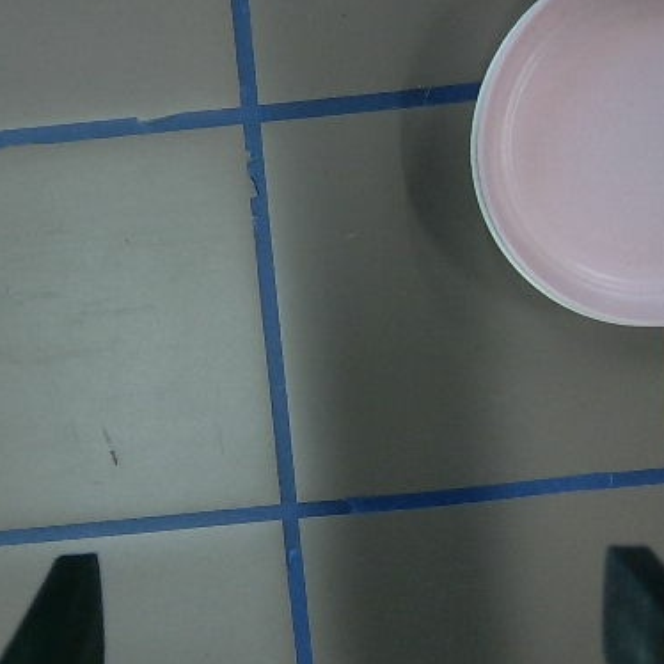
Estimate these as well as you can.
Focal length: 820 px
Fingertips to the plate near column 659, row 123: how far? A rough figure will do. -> 39 cm.
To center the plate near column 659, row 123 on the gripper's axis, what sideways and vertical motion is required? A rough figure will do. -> Right: 20 cm; up: 11 cm.
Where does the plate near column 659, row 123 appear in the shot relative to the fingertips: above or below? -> Above.
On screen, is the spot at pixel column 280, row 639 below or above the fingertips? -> Below.
